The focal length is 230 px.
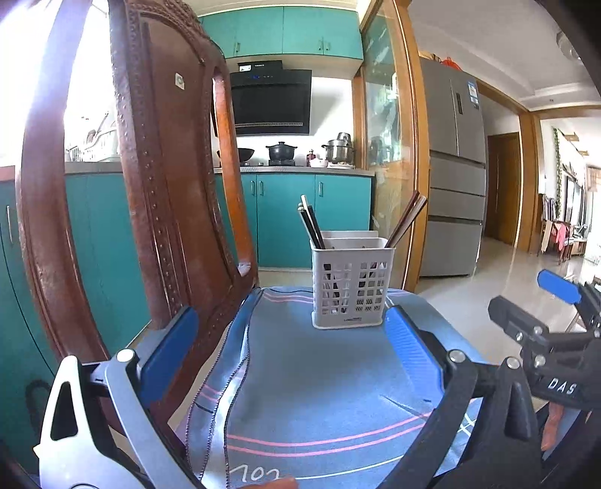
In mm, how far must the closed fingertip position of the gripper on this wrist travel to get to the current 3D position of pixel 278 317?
309

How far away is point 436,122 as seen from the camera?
1302 mm

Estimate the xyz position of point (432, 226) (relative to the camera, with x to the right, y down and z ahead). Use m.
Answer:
(1.055, -0.124, 1.487)

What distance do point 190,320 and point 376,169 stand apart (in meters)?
1.710

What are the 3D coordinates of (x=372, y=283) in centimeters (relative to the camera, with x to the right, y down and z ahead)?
(14.0, 6.9, 37.5)

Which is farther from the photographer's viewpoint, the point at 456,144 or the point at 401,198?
the point at 456,144

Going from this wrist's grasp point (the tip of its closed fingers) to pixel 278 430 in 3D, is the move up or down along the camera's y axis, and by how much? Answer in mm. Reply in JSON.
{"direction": "down", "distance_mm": 173}

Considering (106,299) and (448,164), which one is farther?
(448,164)

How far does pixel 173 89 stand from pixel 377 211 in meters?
1.556

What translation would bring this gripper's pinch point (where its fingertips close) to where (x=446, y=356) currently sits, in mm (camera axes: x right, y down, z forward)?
(59, 8, -66)

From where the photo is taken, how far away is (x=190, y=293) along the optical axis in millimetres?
239

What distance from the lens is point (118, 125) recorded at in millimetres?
159

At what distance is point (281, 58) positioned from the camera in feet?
4.864

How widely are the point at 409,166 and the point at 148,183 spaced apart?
46.77 inches

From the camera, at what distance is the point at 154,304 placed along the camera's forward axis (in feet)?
0.629

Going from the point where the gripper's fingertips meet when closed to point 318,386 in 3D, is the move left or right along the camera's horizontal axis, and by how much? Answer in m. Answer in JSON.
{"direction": "right", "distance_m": 0.037}

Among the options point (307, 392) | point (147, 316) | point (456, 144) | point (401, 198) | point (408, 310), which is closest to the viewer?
point (307, 392)

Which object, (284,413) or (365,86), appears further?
(365,86)

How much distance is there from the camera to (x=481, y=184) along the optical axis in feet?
4.552

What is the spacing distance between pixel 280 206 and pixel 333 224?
410 millimetres

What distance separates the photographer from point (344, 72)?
168.0 centimetres

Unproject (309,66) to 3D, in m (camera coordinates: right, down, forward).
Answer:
(0.169, -1.580, 1.611)

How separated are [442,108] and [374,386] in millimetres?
1914

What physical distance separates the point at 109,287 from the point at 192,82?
78.3 cm

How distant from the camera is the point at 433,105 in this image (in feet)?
4.158

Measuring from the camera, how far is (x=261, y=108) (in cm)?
174.5

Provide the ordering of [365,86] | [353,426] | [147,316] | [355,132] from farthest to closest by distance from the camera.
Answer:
1. [355,132]
2. [365,86]
3. [147,316]
4. [353,426]
